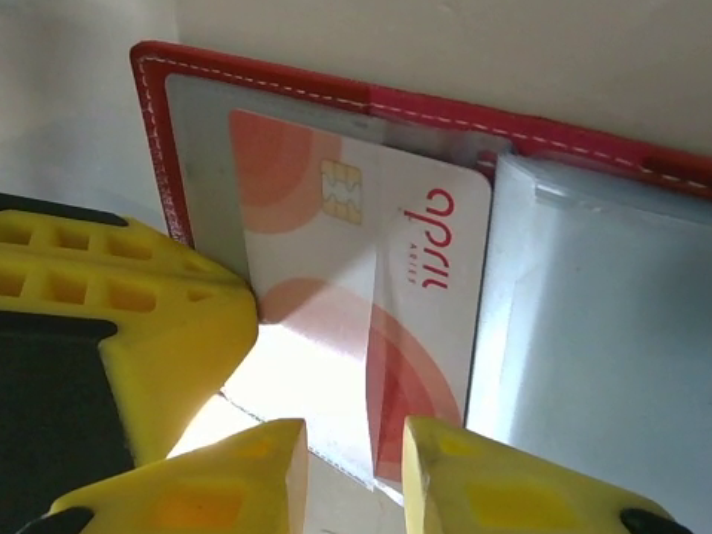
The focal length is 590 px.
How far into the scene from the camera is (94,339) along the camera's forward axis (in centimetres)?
10.1

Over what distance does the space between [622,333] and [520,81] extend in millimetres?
38

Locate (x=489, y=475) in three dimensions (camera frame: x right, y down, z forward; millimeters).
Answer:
(16, 25, 73)

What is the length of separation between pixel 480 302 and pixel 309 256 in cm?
3.7

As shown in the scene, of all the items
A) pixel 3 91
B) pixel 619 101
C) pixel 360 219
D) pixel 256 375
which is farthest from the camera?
pixel 3 91

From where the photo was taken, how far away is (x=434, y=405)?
116 mm

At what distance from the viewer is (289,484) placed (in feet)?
0.242

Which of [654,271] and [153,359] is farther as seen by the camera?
[153,359]

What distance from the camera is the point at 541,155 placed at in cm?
8.2

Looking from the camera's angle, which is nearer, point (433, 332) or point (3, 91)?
point (433, 332)

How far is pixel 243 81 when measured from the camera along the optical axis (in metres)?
0.108

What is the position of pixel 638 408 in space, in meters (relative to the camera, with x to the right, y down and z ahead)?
(0.041, 0.020, 0.085)

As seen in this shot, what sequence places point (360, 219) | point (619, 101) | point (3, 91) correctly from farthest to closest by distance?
point (3, 91)
point (360, 219)
point (619, 101)

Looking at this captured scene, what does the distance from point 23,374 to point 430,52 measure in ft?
0.283

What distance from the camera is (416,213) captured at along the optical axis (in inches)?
3.80

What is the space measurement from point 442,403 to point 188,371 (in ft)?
0.167

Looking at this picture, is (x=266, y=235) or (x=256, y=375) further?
(x=256, y=375)

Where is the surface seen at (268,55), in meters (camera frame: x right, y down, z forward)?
(-0.016, -0.039, 0.106)

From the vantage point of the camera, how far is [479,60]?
0.272 feet

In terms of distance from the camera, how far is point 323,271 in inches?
4.62

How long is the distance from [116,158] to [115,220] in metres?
0.025

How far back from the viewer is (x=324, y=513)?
0.183 meters

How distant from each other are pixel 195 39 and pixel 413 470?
0.297 feet
